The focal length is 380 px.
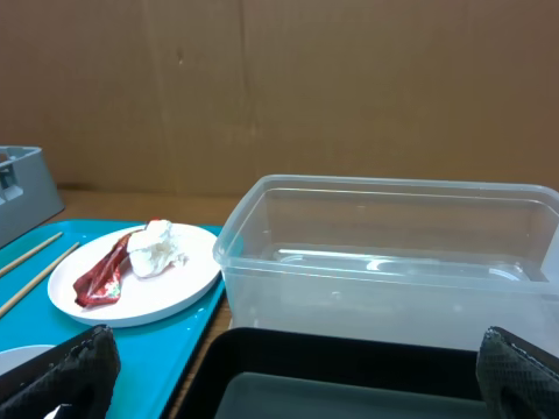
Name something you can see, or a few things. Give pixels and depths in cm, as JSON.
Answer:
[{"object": "cardboard wall", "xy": [299, 80], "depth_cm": 55.8}]

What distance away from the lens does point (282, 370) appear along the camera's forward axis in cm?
30.6

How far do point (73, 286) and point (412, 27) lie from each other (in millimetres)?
521

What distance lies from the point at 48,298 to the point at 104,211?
23.6 cm

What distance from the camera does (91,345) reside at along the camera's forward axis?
0.283 feet

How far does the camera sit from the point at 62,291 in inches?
15.66

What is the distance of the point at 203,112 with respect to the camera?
1.994ft

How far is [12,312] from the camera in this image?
397mm

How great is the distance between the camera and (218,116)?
606 mm

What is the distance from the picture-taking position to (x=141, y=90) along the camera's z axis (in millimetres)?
609

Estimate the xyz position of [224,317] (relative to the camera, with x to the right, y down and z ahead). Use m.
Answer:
(-0.054, 0.106, 0.375)

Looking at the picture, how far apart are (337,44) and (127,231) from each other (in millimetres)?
383

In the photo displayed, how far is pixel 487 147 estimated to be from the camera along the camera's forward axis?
0.551 metres

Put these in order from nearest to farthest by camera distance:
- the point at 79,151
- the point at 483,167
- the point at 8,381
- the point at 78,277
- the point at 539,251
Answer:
1. the point at 8,381
2. the point at 539,251
3. the point at 78,277
4. the point at 483,167
5. the point at 79,151

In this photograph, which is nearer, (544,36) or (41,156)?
(544,36)

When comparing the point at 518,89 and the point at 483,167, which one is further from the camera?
the point at 483,167

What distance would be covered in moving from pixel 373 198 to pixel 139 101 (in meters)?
0.417

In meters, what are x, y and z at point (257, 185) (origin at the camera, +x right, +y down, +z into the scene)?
(-0.023, -0.026, 0.412)
